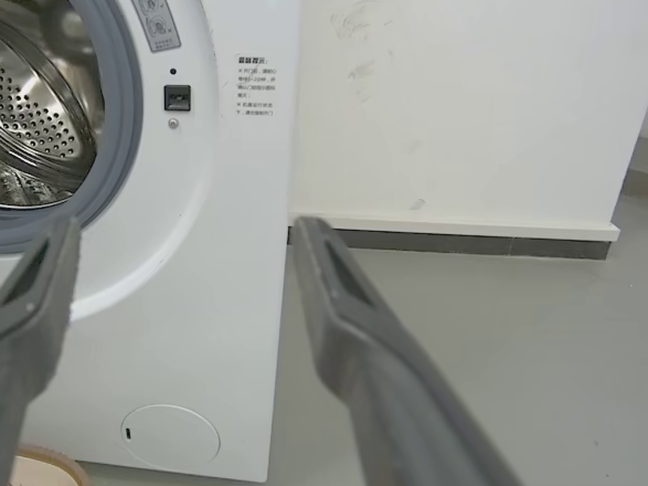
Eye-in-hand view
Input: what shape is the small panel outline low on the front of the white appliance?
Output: It's a rounded, roughly oval outline.
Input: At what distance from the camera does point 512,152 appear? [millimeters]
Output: It's roughly 1124mm from the lens.
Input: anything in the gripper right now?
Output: No, it's empty
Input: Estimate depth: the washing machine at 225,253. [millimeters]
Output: 495mm.
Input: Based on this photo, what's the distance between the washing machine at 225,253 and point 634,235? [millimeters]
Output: approx 1135mm
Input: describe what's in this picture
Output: Two grey gripper fingers reach toward a white front-loading washing machine with its metal drum visible, next to an off-white wall with a dark skirting strip and a grey floor.
